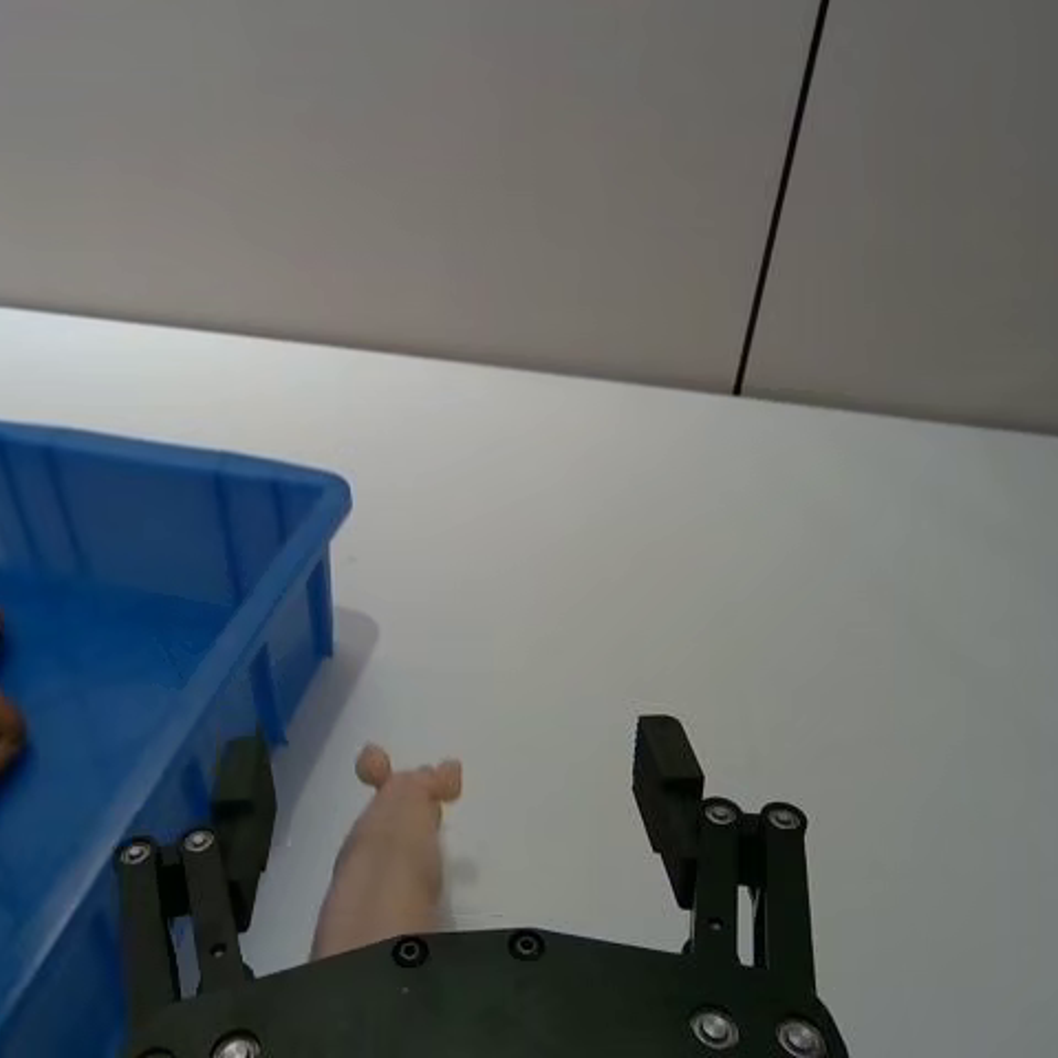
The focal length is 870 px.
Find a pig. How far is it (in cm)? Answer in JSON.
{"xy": [384, 862], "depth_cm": 21.7}
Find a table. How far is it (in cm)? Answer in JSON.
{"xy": [785, 576], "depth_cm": 38.2}
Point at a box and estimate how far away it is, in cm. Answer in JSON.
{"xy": [267, 477], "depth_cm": 31.9}
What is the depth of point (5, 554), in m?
0.373
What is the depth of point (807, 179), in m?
0.458
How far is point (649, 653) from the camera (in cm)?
34.3
